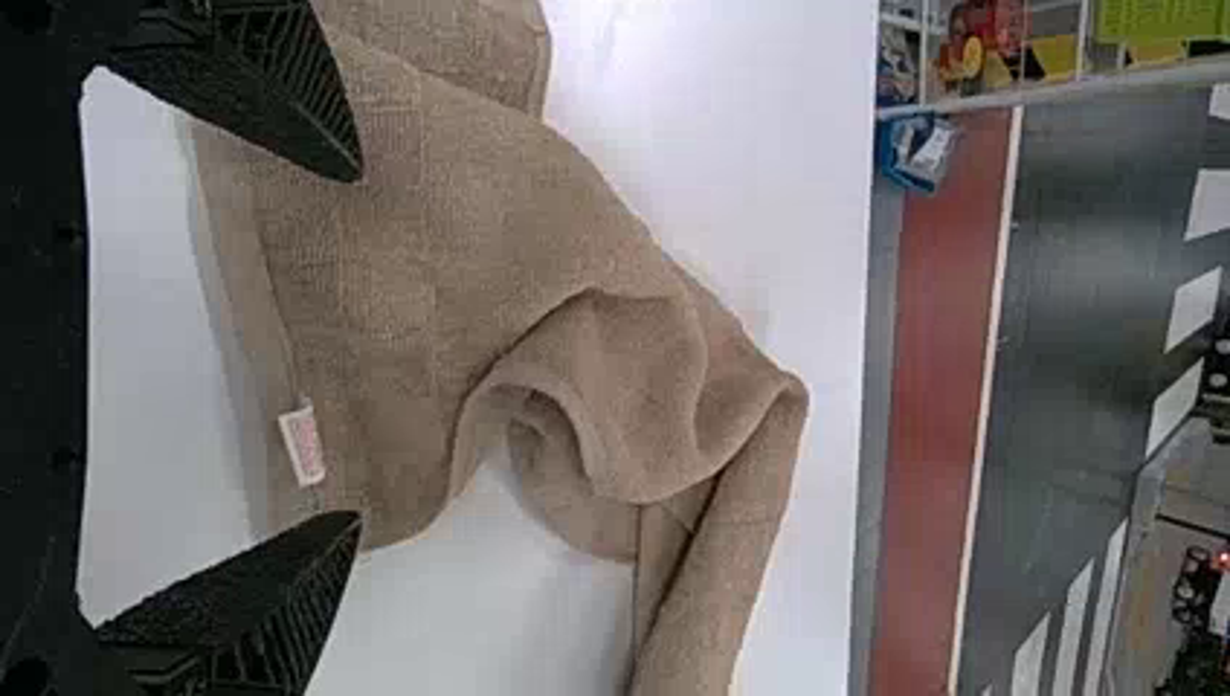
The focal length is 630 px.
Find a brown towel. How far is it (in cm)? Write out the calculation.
Pixel: (462, 300)
Edge pixels: (403, 538), (580, 157)
Size in the image = sqrt((580 - 403)**2 + (538 - 157)**2) = 420 px
Actual size ~ 17.3 cm
Distance = focal length * actual size / size in the image = 630 * 17.3 / 420 = 25.9 cm
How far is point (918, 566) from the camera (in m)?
2.673
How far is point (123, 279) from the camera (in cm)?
19.4
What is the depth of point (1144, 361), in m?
4.689
